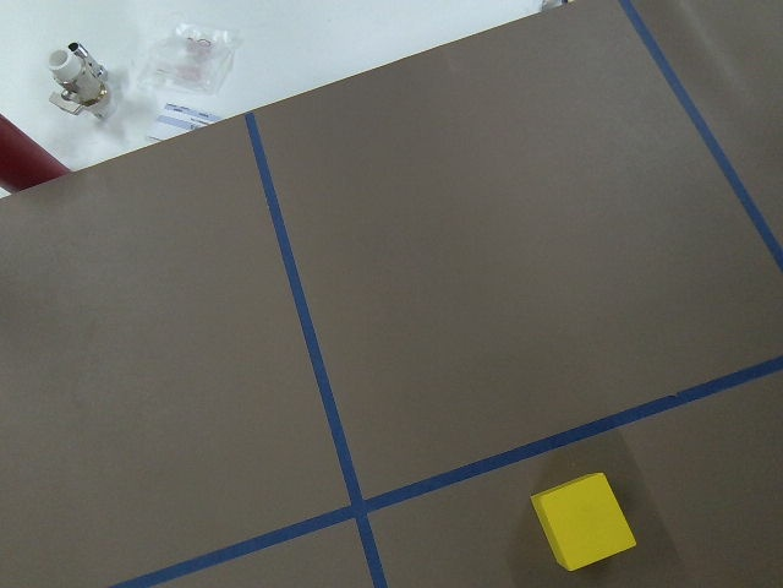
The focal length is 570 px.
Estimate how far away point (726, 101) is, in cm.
53.0
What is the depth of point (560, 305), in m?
0.489
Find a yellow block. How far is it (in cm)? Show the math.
Location: (580, 515)
Edges: (547, 536), (618, 506)
Apparent size = sqrt((618 - 547)**2 + (536 - 506)**2) = 77 px
True size ~ 5.3 cm
Distance from the camera = focal length * true size / apparent size = 570 * 5.3 / 77 = 39.2 cm
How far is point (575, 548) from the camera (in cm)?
38.6
